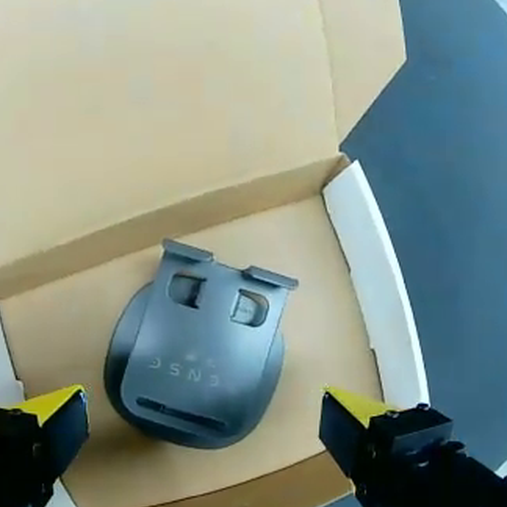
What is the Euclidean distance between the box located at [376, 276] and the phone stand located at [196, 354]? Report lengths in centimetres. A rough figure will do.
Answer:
Estimated: 9 cm.
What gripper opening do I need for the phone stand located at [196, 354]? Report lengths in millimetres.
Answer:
I'd estimate 82 mm.
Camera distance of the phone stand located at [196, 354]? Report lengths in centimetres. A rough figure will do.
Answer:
Somewhere near 13 cm.
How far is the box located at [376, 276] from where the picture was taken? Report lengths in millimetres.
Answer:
That's 133 mm.
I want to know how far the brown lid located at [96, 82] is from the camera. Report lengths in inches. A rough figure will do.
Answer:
Close to 4 in.
